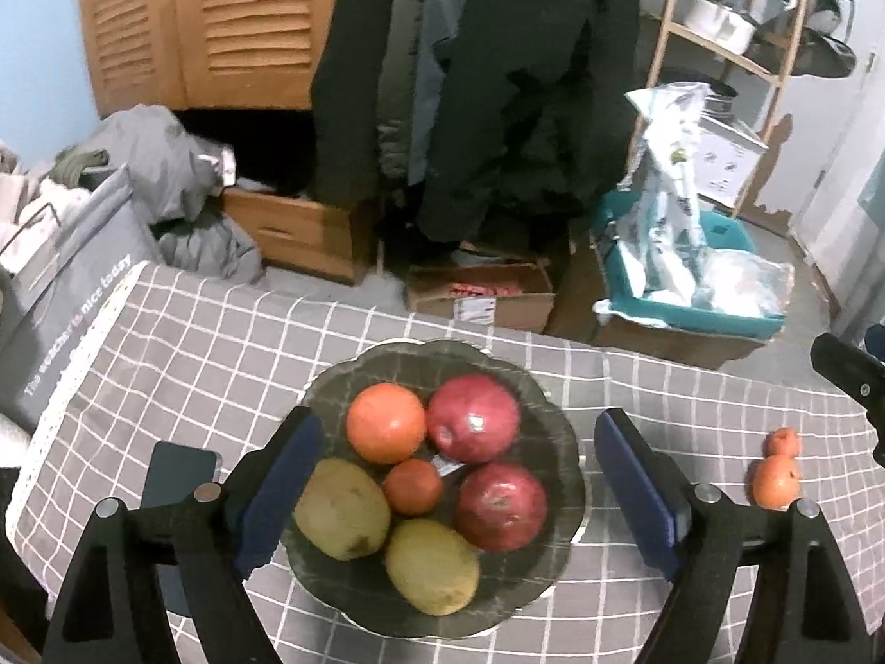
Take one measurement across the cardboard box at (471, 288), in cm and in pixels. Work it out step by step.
Actual span ≈ 30.4 cm
Edge pixels: (407, 279), (554, 301)
Apparent span = √((554 − 407)² + (301 − 279)²) = 149 px
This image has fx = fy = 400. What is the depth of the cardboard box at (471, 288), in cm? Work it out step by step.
Distance = focal length × actual span ÷ apparent span = 400 × 30.4 ÷ 149 = 81.6 cm
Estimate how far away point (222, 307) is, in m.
0.371
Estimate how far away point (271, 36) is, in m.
0.492
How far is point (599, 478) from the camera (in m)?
0.301
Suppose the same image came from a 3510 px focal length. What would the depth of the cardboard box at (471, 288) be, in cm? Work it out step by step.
Distance = focal length × actual span ÷ apparent span = 3510 × 30.4 ÷ 149 = 716.1 cm
